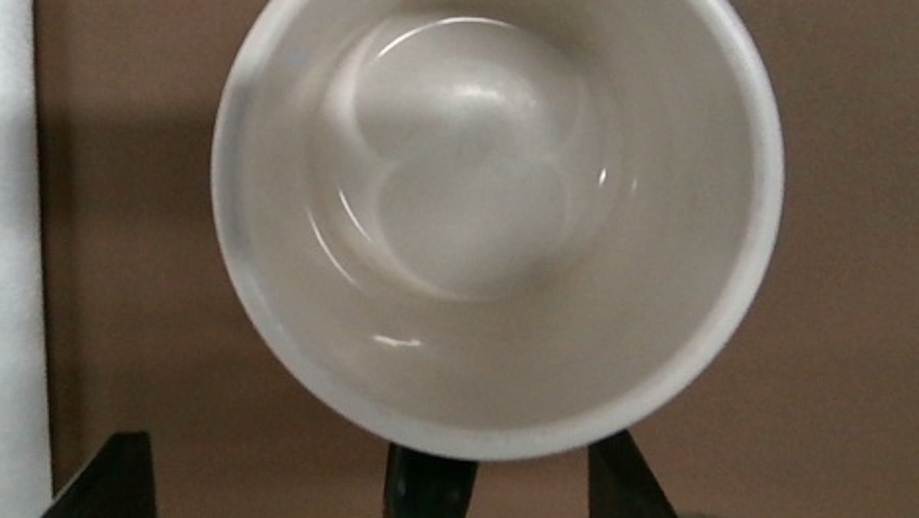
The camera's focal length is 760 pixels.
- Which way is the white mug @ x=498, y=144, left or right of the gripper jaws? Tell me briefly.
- I'd say right.
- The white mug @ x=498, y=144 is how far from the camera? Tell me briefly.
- Around 20.7 centimetres.
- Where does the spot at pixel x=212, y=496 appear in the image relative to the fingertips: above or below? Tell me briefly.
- In the image, the spot at pixel x=212, y=496 is below the fingertips.
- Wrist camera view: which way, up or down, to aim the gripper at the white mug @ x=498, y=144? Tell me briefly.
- Direction: up.
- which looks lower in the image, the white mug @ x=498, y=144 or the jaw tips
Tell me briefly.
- The jaw tips are lower in the image.
